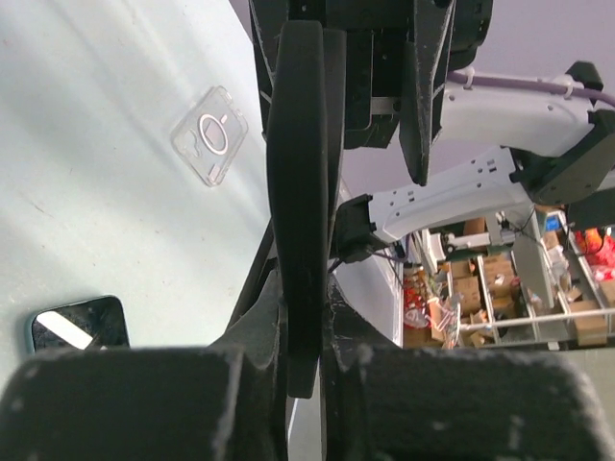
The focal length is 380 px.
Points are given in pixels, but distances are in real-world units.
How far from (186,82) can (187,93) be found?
0.016 metres

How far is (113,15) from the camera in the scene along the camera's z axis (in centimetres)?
38.7

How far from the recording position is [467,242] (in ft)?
4.941

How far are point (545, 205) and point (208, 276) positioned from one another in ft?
1.303

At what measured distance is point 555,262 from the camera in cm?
418.4

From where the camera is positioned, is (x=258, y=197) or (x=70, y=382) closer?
(x=70, y=382)

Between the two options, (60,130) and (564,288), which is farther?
(564,288)

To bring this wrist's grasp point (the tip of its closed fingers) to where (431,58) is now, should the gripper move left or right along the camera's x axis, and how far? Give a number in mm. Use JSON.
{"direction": "right", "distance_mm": 53}

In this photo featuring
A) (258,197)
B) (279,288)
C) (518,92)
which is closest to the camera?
(279,288)

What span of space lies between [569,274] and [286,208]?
511.1 cm

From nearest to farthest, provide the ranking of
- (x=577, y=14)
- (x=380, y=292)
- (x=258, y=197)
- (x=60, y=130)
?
(x=60, y=130) < (x=258, y=197) < (x=577, y=14) < (x=380, y=292)

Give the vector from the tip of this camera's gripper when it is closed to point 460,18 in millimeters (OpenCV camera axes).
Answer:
(100, -158, 94)

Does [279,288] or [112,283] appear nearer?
[279,288]

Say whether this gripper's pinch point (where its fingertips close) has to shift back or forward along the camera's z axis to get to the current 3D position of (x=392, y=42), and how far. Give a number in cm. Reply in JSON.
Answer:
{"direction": "forward", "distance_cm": 4.6}

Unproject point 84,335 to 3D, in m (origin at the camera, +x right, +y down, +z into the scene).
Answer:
(-0.171, 0.077, 0.280)

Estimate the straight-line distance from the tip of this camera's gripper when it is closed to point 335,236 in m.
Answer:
0.435

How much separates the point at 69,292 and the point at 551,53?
79.9cm

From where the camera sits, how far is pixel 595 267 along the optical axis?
410.0cm

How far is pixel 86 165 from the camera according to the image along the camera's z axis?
32.2 cm

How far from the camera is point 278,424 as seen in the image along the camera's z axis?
6.0cm

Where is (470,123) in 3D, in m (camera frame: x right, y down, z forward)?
(0.147, -0.101, 0.344)

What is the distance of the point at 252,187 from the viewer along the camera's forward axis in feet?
1.796

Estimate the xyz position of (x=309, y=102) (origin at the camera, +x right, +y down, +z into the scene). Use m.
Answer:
(0.000, -0.028, 0.081)

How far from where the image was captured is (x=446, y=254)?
1.610 metres

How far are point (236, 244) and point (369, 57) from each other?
332 millimetres

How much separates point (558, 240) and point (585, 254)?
298 mm

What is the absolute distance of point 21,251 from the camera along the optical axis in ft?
0.860
